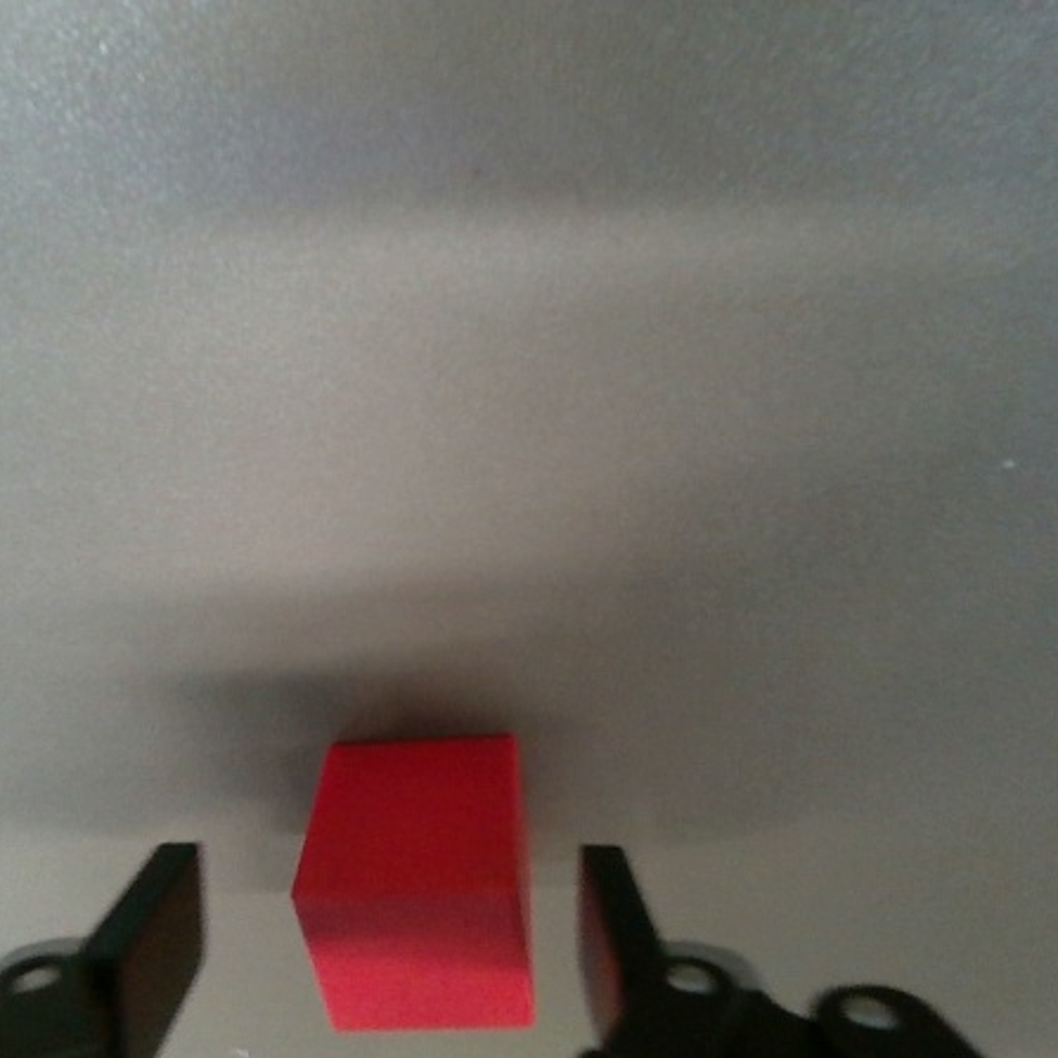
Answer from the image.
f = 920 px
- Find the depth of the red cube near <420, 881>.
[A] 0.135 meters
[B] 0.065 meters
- [A]
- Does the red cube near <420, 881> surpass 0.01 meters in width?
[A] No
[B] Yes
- [B]
